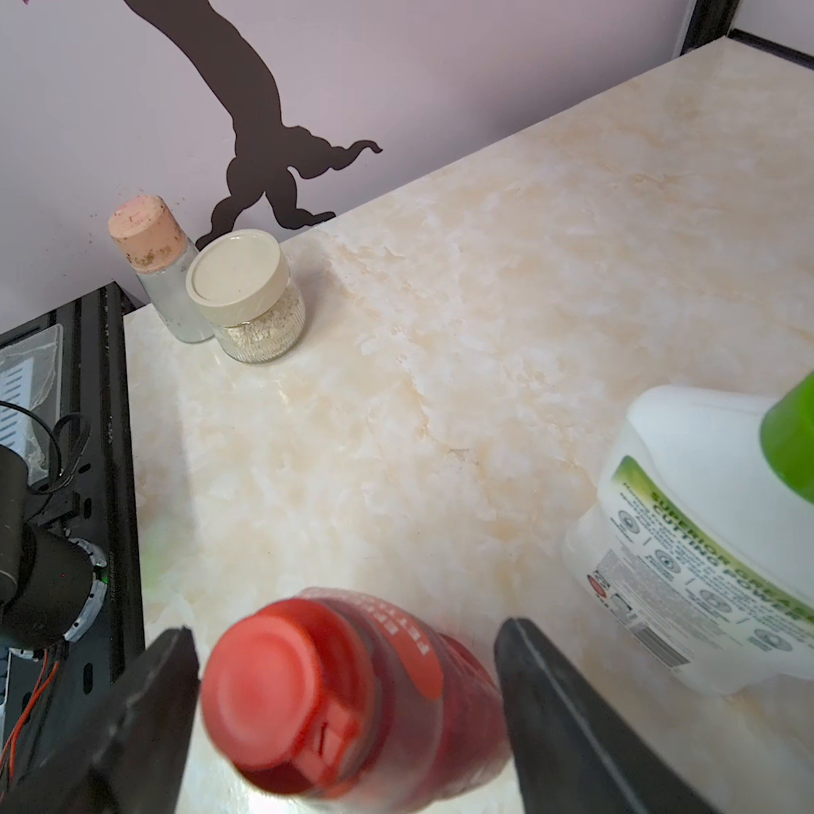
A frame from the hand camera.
* **TCP lateral offset to the yellow-green dish soap bottle near (768, 544):** right 111mm
* **Euclidean distance to the red bottle near (352, 707) from fingertips:** 19mm
* **end effector to the yellow-green dish soap bottle near (768, 544) axial:** 30mm
